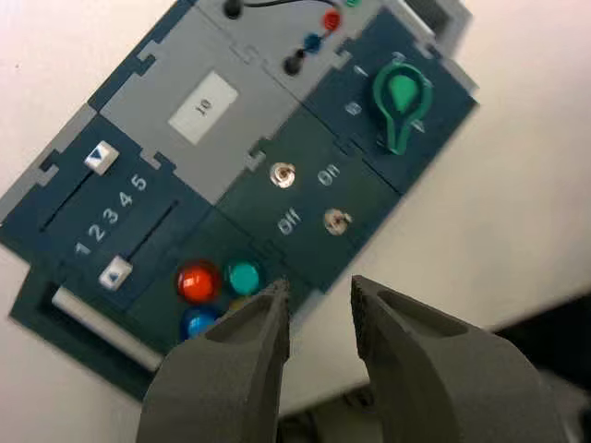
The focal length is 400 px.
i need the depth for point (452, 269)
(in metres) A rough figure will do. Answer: Close to 0.43 metres.
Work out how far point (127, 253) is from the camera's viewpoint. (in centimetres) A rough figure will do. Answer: Depth: 28 centimetres.
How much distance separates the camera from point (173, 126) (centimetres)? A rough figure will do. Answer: Its depth is about 28 centimetres.
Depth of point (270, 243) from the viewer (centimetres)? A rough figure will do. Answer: Roughly 30 centimetres.
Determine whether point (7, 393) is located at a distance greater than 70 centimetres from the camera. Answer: No
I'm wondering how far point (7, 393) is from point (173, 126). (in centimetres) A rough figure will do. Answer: My estimate is 29 centimetres.
